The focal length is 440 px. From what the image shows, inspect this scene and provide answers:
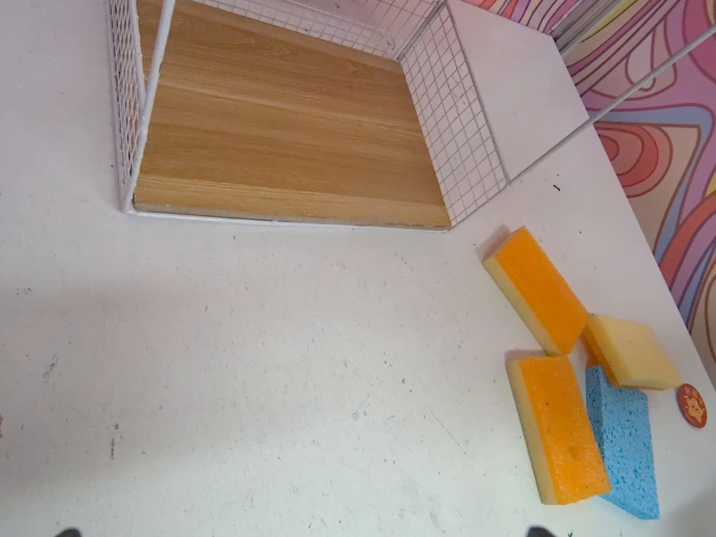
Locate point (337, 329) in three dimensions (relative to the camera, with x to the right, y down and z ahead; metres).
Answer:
(-0.017, 0.045, 0.339)

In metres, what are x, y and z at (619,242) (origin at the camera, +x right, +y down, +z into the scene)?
(0.347, -0.029, 0.652)

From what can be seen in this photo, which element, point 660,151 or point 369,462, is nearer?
point 369,462

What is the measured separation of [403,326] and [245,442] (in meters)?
0.166

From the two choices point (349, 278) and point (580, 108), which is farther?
point (580, 108)

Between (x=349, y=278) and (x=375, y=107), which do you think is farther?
(x=375, y=107)

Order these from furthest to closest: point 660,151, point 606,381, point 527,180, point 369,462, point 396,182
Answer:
point 660,151 > point 527,180 > point 606,381 > point 396,182 > point 369,462

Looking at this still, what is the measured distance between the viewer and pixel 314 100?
1.337ft

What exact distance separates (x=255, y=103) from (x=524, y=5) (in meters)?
0.605

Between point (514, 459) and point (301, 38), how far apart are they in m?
0.407

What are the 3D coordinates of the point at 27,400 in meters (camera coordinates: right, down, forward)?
(-0.177, 0.066, 0.211)

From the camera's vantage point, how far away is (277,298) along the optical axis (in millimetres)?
320

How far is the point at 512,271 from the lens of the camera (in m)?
0.467

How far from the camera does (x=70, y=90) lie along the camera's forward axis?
0.970ft

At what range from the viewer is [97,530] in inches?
8.07

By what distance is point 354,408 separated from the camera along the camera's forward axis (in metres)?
0.321

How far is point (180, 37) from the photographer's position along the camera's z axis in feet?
1.149

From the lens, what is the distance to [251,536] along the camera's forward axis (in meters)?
0.246

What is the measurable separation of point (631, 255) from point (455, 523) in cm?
48.2

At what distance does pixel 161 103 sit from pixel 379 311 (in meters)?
0.224

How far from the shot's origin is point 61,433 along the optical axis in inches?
8.40

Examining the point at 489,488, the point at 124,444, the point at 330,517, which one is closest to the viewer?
the point at 124,444
